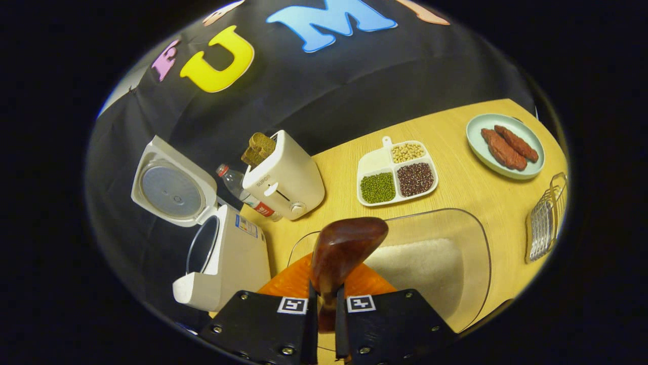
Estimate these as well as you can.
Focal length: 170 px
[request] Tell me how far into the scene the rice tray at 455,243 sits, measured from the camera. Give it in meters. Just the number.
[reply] 0.159
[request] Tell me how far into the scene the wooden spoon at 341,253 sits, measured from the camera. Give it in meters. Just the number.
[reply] 0.066
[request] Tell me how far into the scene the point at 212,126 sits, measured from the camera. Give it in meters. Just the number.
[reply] 0.500
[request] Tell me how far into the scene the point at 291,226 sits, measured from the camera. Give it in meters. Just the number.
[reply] 0.390
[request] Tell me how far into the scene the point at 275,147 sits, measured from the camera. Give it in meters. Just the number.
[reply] 0.358
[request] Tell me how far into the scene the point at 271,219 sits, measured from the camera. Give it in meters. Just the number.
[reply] 0.428
